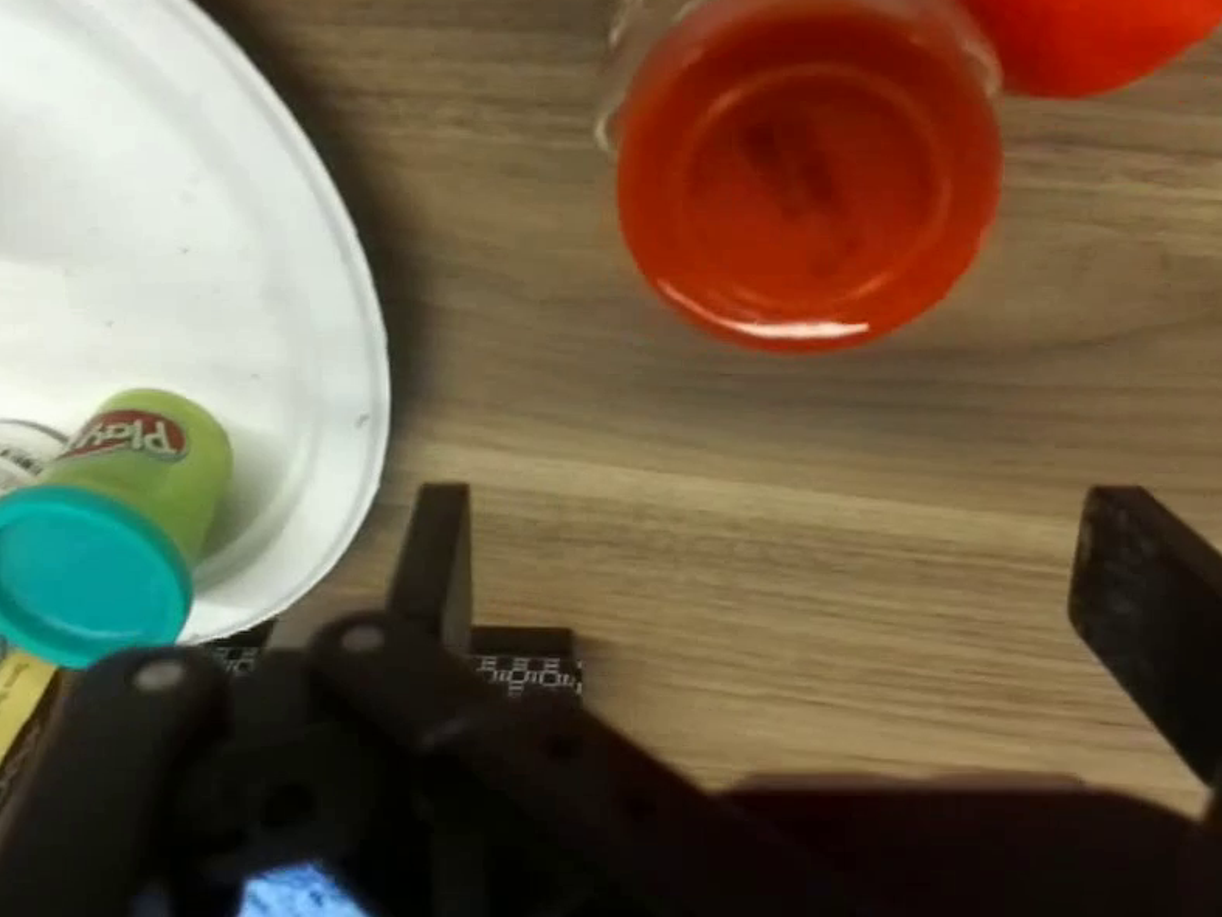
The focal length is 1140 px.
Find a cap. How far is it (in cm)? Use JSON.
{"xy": [810, 131], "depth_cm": 12.4}
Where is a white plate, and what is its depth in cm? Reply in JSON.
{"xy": [86, 239], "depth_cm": 26.9}
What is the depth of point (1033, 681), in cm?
31.9
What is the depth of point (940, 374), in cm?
26.7
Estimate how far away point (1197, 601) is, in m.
0.129
